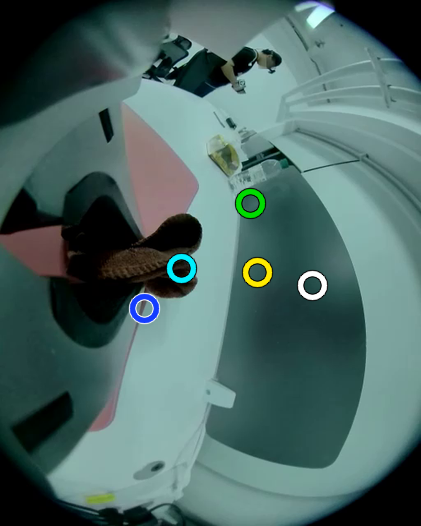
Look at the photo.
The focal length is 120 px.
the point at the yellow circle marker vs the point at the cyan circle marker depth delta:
17.2 cm
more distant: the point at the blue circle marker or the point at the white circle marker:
the point at the white circle marker
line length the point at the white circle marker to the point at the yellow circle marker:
11.3 cm
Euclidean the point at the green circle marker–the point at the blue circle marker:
43.7 cm
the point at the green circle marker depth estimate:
40.2 cm
